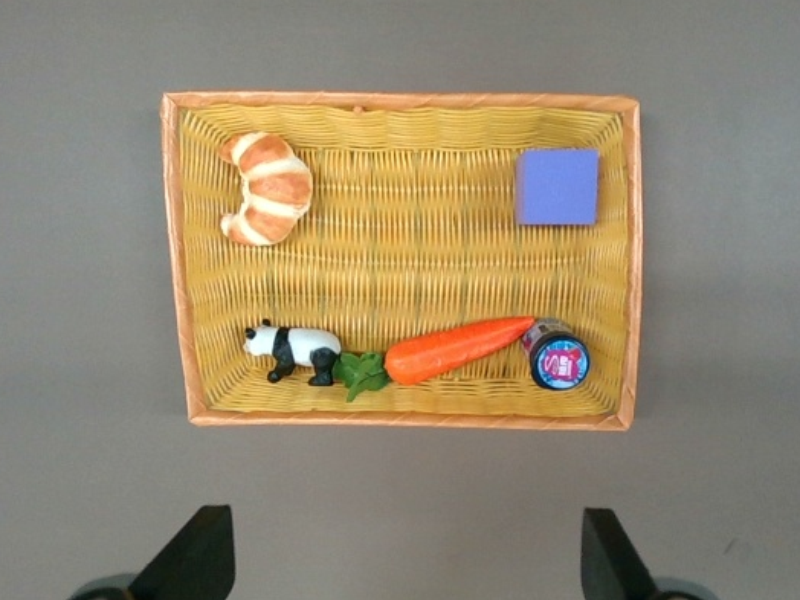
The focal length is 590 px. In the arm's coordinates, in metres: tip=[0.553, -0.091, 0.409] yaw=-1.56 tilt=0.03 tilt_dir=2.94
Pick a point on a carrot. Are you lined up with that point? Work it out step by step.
Carrot: pixel (414, 359)
Spot straight below the gripper: (436, 339)
Gap right in the picture ≈ -0.020 m
Gap up in the picture ≈ -0.017 m
Picture right, in the arm's axes = (cos(yaw), sin(yaw)) = (cos(-1.56), sin(-1.56)) = (0.011, -1.000)
Picture up, in the arm's axes = (-sin(yaw), cos(yaw)) = (1.000, 0.011)
Move = gap right × picture right + gap up × picture up = -0.020 × (0.011, -1.000) + (-0.017) × (1.000, 0.011) = (-0.017, 0.020) m
Goal = tip + move = (0.553, -0.091) + (-0.017, 0.020) = (0.536, -0.071) m
Distance to move = √((-0.017)² + 0.020²) = 0.026 m
Lined up (within 0.02 m)? 0.026 ≥ 0.02, so no
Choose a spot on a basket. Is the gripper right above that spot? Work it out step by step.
Basket: pixel (406, 245)
Spot straight below the gripper: (436, 339)
Gap right in the picture ≈ -0.027 m
Gap up in the picture ≈ 0.087 m
Picture right, in the arm's axes = (cos(yaw), sin(yaw)) = (cos(-1.56), sin(-1.56)) = (0.011, -1.000)
Picture up, in the arm's axes = (-sin(yaw), cos(yaw)) = (1.000, 0.011)
Move = gap right × picture right + gap up × picture up = -0.027 × (0.011, -1.000) + 0.087 × (1.000, 0.011) = (0.087, 0.028) m
Goal = tip + move = (0.553, -0.091) + (0.087, 0.028) = (0.640, -0.063) m
Distance to move = √(0.087² + 0.028²) = 0.091 m
Lined up (within 0.02 m)? 0.091 ≥ 0.02, so no
